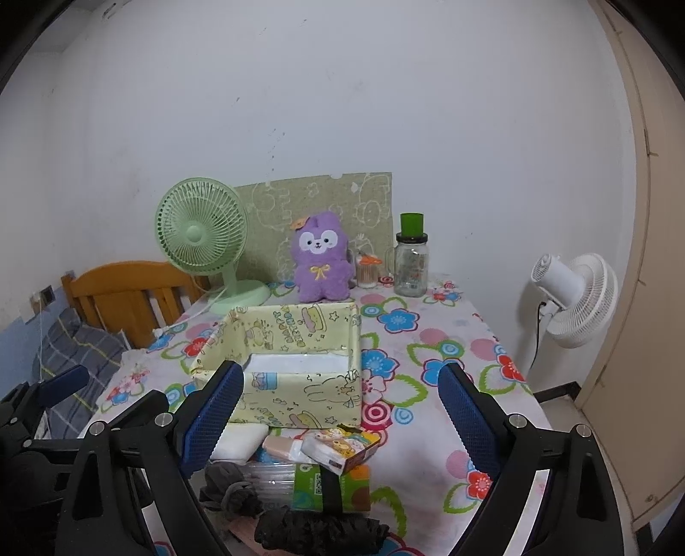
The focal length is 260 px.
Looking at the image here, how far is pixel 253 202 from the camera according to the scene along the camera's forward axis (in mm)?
663

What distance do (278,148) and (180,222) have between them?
1.045ft

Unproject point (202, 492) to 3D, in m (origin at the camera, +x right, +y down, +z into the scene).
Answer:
(-0.136, 0.197, 0.177)

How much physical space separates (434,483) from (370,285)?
503mm

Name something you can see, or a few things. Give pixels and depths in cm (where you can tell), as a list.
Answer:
- white floor fan [576,295]
- green-and-white tissue pack [355,492]: 19.4 cm
- small printed carton [343,445]: 22.0 cm

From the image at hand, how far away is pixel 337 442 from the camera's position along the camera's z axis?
0.732 feet

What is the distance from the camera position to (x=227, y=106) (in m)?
0.539

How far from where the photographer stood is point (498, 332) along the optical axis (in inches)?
31.20

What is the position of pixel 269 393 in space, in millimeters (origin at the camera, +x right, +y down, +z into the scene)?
(-75, 107, 261)

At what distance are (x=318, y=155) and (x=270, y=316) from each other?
444mm

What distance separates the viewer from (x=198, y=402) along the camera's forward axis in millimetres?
77

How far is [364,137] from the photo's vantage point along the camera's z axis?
0.580m

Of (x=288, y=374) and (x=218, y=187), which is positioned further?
(x=218, y=187)

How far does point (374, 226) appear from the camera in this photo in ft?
2.221

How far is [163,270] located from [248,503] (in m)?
0.776

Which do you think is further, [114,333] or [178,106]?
[114,333]

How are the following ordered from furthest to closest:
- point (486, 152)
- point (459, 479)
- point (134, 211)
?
point (134, 211), point (486, 152), point (459, 479)

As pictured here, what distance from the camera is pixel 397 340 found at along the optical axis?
454mm
